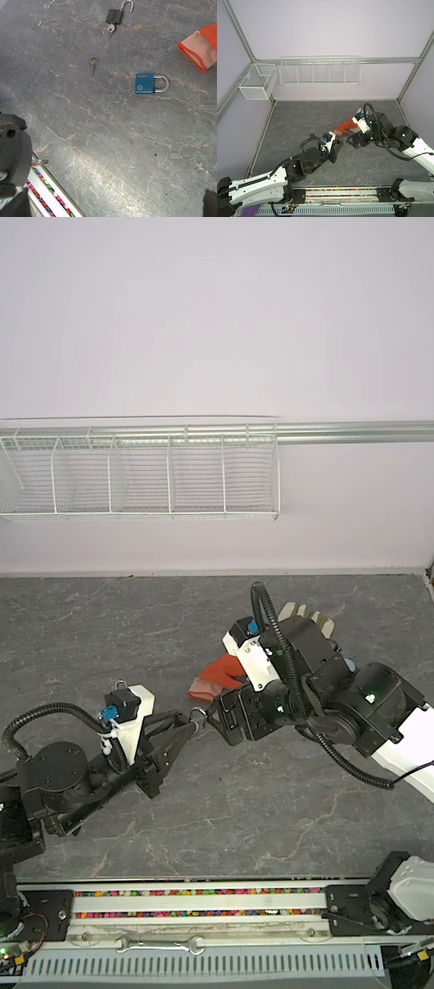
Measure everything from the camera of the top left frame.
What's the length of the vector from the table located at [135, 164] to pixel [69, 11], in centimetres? About 37.3 cm apart.
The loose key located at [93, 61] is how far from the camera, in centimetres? I'd estimate 43.0 cm.
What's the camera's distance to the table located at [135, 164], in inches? Looks like 14.4 in.
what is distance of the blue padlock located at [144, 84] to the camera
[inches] Estimated at 14.4 in.
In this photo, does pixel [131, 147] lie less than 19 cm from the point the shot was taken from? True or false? false
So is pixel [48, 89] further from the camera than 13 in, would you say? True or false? true
